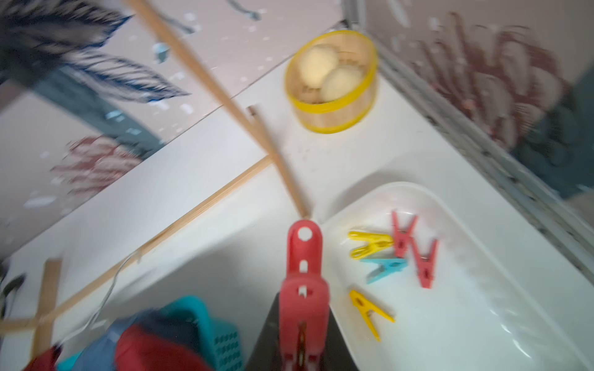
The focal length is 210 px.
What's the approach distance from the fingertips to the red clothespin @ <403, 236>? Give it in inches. around 5.9 in
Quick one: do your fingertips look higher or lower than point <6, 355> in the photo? higher
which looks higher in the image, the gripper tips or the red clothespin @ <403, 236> the red clothespin @ <403, 236>
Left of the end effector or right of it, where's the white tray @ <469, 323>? right
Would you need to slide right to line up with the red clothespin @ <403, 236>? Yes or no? yes
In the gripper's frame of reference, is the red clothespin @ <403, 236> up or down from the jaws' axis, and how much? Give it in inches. down: 3.5 in
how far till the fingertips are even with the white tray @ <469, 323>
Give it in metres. around 0.077 m
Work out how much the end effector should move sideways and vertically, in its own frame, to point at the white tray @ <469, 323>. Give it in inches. right: 7.2 in, down: 5.5 in
